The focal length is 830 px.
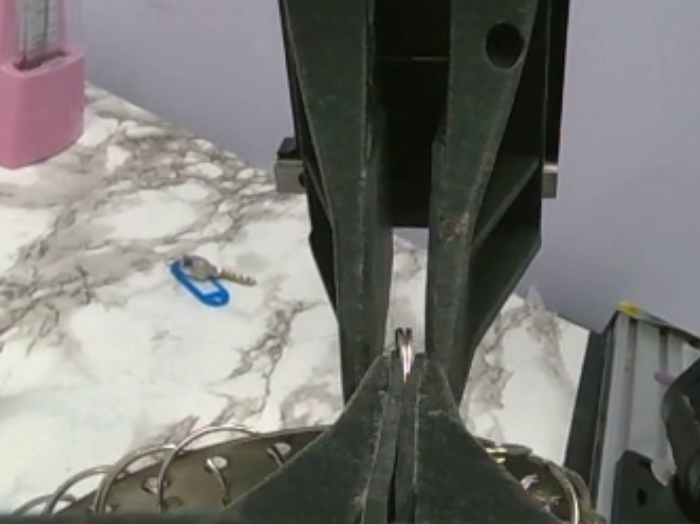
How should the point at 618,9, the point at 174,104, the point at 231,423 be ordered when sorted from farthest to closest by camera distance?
the point at 174,104
the point at 618,9
the point at 231,423

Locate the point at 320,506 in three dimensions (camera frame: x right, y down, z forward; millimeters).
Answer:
(-3, 25, 84)

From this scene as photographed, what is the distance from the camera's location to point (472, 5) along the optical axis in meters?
0.17

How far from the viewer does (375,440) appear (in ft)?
0.34

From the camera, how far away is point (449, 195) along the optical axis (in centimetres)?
16.9

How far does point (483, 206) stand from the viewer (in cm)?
18.7

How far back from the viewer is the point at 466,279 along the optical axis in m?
0.17

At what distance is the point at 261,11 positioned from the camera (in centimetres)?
72.0

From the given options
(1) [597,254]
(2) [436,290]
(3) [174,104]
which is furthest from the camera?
(3) [174,104]

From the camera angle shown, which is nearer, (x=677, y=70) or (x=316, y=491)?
(x=316, y=491)

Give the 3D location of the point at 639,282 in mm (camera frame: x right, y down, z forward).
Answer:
(257, 18, 712)

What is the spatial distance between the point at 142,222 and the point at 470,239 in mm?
461

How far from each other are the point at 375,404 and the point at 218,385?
1.241ft

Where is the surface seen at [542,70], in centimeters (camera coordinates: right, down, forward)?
(4.7, -4.6, 19.7)

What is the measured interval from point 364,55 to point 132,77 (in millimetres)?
654

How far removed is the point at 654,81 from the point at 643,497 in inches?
12.77

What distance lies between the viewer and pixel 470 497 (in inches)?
3.32

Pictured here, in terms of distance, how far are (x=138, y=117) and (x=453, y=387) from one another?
0.61 metres

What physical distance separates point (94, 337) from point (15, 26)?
0.750ft

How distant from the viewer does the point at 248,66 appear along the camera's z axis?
0.74m

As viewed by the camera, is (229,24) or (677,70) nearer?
(677,70)

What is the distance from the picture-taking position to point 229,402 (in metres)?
0.48
